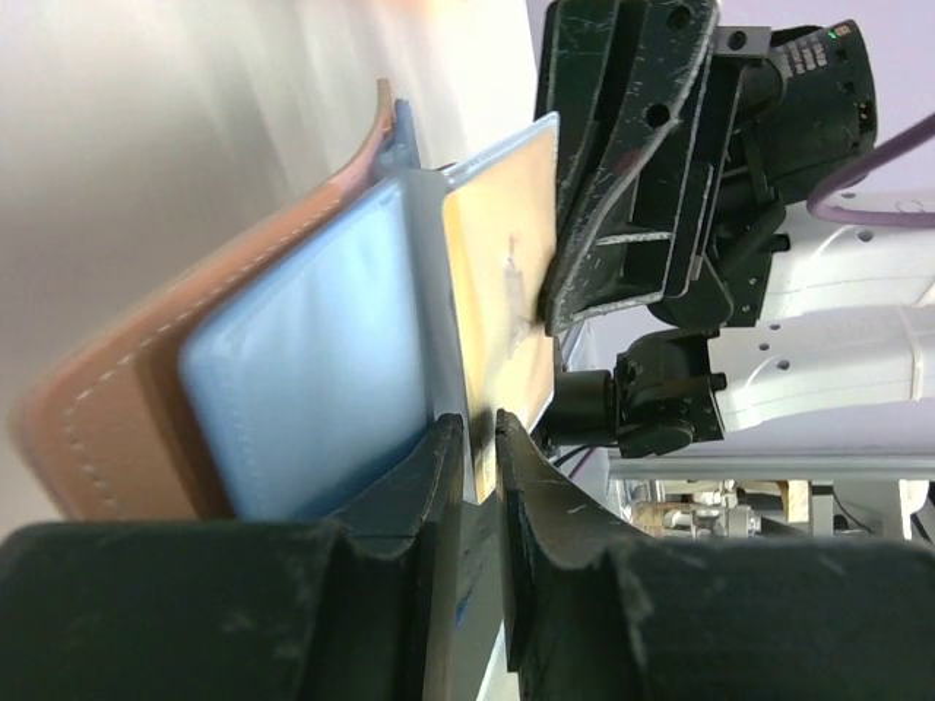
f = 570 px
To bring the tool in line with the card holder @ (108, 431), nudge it left.
